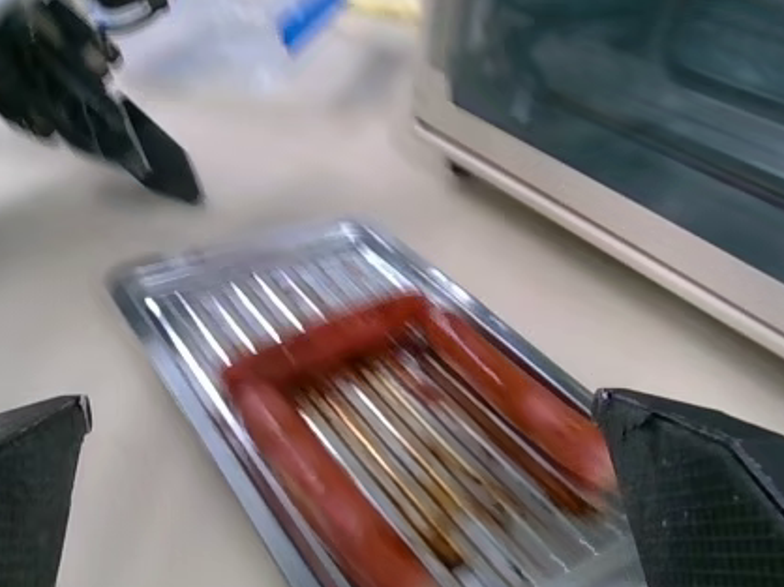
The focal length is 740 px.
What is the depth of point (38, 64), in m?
0.355
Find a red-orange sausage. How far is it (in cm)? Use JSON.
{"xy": [327, 346], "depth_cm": 28.3}
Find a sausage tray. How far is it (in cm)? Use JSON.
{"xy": [542, 572], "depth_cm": 22.4}
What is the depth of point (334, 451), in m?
0.256
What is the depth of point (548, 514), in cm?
24.0
